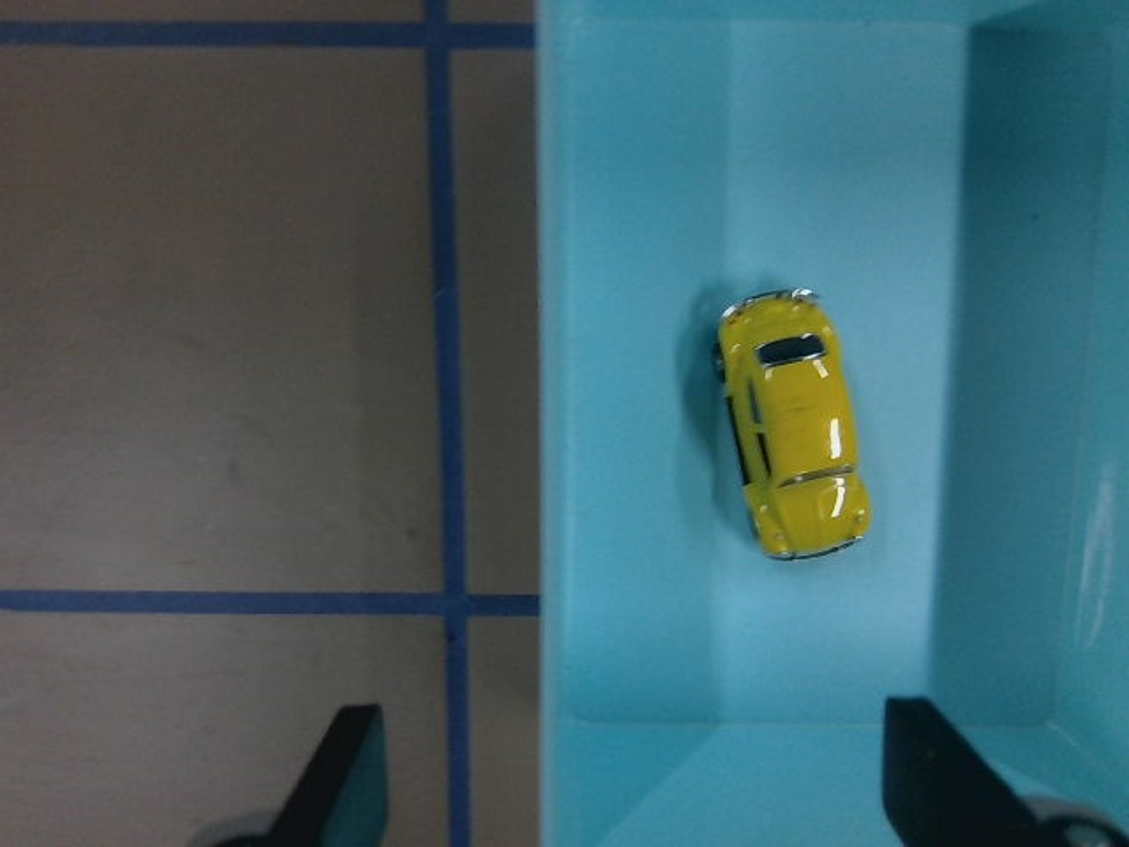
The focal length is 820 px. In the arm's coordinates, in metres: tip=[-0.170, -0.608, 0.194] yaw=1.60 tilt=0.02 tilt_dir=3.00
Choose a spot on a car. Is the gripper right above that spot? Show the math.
Car: at (778, 353)
Spot straight below the gripper: (596, 529)
Offset right in the picture ≈ 0.069 m
Offset up in the picture ≈ 0.073 m
Picture right, in the arm's axes = (cos(yaw), sin(yaw)) = (cos(1.60), sin(1.60)) = (-0.029, 1.000)
Picture up, in the arm's axes = (-sin(yaw), cos(yaw)) = (-1.000, -0.029)
Move = offset right · picture right + offset up · picture up = 0.069 · (-0.029, 1.000) + 0.073 · (-1.000, -0.029) = (-0.075, 0.067) m
Target = tip + move = (-0.170, -0.608) + (-0.075, 0.067) = (-0.245, -0.541) m
Length of the move = √((-0.075)² + 0.067²) = 0.101 m
Lined up (within 0.02 m)? 0.101 ≥ 0.02, so no
